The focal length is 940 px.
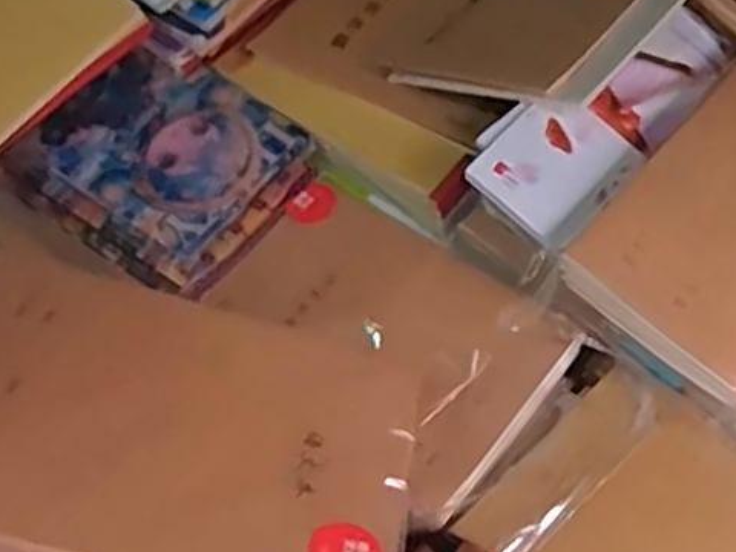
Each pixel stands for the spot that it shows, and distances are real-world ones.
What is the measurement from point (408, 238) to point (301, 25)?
0.240m

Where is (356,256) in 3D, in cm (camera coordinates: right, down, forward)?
(-0.7, -1.3, 73.2)

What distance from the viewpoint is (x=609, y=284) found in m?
0.592

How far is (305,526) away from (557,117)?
0.349 meters

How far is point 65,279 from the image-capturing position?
569 mm

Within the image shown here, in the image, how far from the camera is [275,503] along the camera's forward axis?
1.654ft

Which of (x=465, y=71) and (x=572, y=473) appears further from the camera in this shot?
(x=465, y=71)

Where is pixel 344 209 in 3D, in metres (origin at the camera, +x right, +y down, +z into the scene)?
(-0.017, -0.051, 0.756)

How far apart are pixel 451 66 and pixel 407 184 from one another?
4.09 inches

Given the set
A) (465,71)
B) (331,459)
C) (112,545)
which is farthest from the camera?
(465,71)

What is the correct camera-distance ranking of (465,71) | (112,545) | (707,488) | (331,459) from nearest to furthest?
(112,545) < (331,459) < (707,488) < (465,71)

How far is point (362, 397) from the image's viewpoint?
561 millimetres

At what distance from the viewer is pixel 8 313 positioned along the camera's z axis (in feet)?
1.774

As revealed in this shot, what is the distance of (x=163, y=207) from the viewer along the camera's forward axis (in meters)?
0.770

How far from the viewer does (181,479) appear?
50.5 cm

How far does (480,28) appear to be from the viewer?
0.797m

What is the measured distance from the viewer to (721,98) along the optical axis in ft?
2.124

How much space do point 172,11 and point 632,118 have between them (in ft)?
1.251

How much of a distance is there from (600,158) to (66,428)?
39.3 cm

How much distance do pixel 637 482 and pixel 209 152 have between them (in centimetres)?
43.2

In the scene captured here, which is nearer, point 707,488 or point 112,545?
point 112,545

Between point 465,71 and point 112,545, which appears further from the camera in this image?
point 465,71

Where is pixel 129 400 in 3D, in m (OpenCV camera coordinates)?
(-0.129, 0.070, 0.528)
